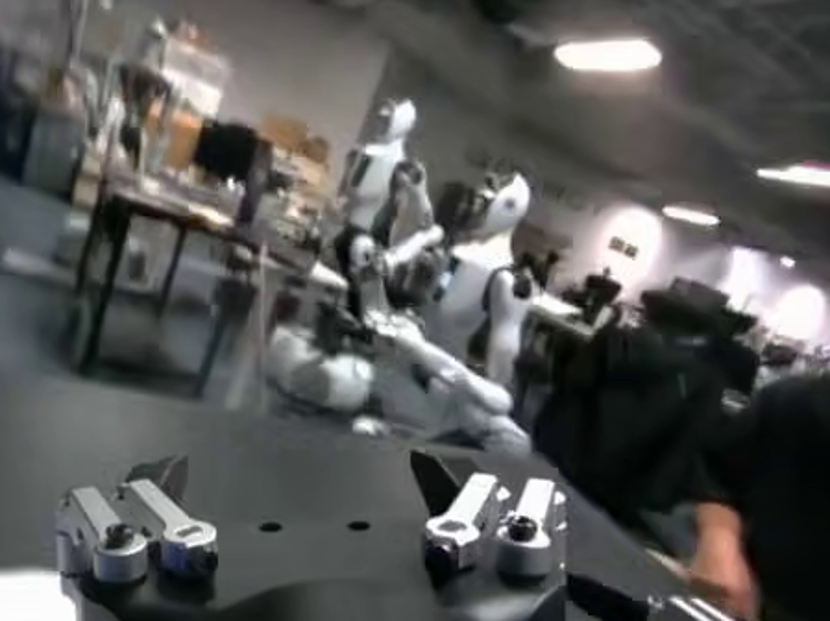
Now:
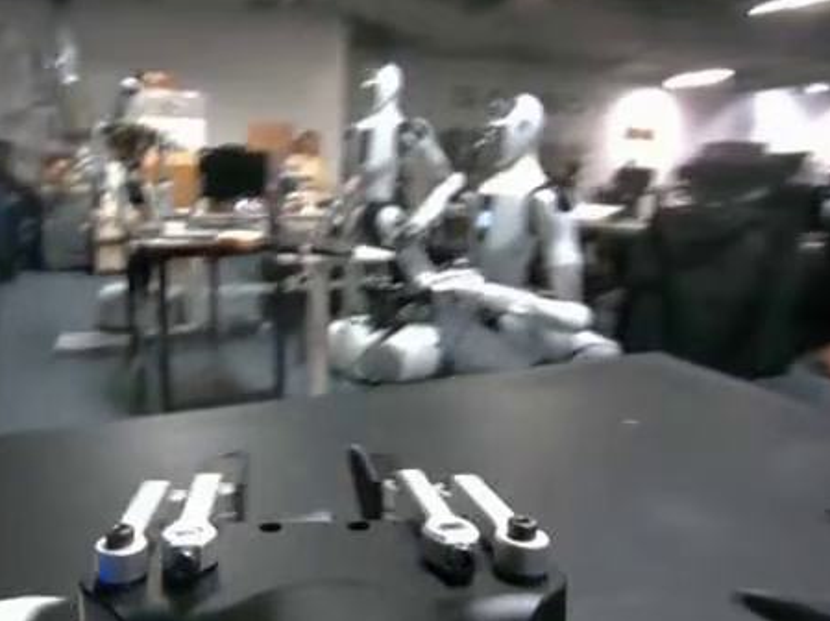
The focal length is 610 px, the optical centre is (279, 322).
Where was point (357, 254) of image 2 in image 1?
[314, 272]
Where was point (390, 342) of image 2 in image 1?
[327, 366]
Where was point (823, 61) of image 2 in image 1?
[799, 238]
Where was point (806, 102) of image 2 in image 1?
[774, 270]
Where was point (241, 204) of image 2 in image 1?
[232, 185]
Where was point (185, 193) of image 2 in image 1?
[180, 155]
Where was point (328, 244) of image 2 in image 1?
[290, 254]
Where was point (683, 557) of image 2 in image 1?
out of view
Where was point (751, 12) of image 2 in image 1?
[757, 172]
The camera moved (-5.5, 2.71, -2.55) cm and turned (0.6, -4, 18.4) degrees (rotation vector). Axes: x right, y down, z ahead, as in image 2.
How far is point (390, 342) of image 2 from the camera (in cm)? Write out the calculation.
Same point in image 1: (327, 366)
Lens distortion: small
With the camera's turn undone = (327, 366) rotated by (-0.6, 4, -18.4) degrees = (382, 348)
Shift in x = 382 - 390 = -8 px, too small to triangulate
Depth by eye ≈ 290.8 cm
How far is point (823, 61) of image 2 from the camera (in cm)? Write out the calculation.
Same point in image 1: (799, 238)
Lens distortion: small
With the camera's turn undone = (799, 238) rotated by (-0.6, 4, -18.4) degrees = (818, 63)
Shift in x = 818 - 823 = -5 px, too small to triangulate
Depth by eye ≈ 597.1 cm
